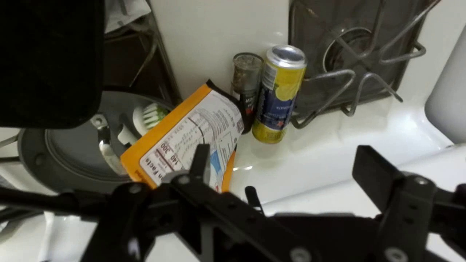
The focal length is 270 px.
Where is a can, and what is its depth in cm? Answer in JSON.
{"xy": [285, 59], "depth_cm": 34.8}
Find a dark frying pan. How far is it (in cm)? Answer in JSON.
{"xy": [62, 159], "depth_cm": 35.4}
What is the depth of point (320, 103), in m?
0.465
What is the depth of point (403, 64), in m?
0.454
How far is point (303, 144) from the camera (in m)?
0.536
